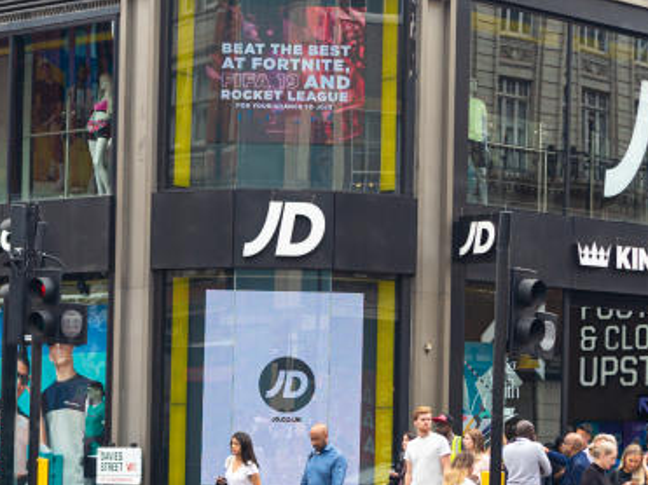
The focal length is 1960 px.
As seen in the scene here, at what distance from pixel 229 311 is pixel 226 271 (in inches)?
19.5

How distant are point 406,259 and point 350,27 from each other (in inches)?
117

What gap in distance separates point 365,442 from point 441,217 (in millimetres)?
3053

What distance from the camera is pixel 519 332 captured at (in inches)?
710

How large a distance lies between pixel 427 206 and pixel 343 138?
1.46m

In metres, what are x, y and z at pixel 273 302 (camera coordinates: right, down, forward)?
(-0.62, 0.74, 23.96)

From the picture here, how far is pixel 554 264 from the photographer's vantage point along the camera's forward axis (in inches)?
1042

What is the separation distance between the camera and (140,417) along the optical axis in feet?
79.3

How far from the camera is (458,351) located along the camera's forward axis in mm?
24857

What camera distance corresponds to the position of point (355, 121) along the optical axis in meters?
24.3

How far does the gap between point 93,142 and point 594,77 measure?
7.16 metres

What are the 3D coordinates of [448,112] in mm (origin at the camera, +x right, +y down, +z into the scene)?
(1575, -1656, 25008)

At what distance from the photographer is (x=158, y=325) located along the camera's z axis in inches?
957

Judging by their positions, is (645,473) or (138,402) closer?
(645,473)

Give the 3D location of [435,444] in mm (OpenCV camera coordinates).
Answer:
(1157, 2092, 20421)

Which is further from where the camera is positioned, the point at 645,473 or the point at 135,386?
the point at 135,386

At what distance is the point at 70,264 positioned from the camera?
2522cm

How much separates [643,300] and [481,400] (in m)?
4.71

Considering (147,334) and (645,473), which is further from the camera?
(147,334)

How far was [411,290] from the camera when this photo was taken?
2459cm

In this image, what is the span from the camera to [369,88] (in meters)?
24.3
